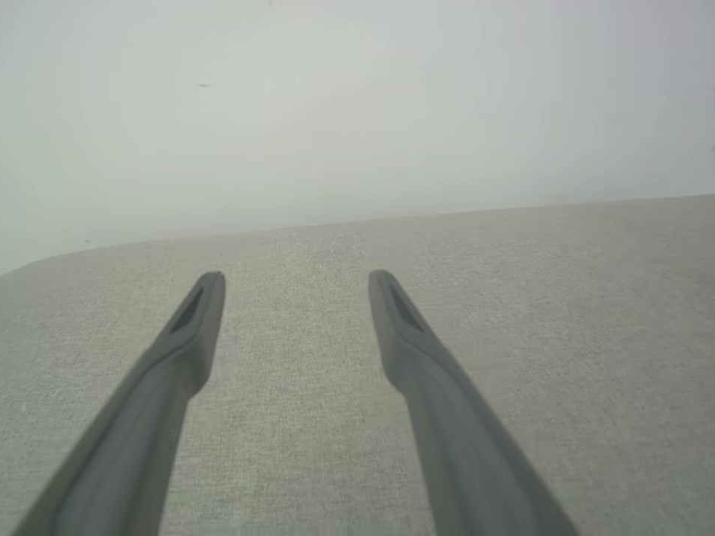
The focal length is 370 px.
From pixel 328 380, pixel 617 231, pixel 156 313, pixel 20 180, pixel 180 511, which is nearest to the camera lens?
pixel 180 511

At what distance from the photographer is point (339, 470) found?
0.194 m

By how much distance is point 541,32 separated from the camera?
0.526 meters

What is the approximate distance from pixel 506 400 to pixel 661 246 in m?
0.272

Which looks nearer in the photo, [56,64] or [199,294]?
[199,294]

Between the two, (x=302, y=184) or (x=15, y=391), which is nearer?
(x=15, y=391)

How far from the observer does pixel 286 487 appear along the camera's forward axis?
0.186m

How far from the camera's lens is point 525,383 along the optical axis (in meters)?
0.239

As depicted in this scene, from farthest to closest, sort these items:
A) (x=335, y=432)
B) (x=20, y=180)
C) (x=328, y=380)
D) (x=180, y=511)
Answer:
(x=20, y=180)
(x=328, y=380)
(x=335, y=432)
(x=180, y=511)

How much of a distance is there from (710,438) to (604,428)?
0.057 metres

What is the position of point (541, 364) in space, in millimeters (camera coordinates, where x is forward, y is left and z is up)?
(252, -119, -63)

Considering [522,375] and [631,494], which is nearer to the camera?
[631,494]

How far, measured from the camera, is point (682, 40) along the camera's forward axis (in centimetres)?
55.8

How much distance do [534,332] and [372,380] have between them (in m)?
0.125

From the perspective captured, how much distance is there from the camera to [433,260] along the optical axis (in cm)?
36.0

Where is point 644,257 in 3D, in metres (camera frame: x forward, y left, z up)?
(0.359, -0.264, 0.010)

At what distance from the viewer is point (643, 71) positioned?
57.5 centimetres

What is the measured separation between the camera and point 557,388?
9.29 inches

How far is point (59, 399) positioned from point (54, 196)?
0.487 meters

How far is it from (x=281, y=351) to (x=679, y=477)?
231 millimetres

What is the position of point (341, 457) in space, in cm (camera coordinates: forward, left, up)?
(19.9, 0.9, -10.3)

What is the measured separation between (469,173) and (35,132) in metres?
0.695

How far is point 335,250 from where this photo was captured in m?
0.389
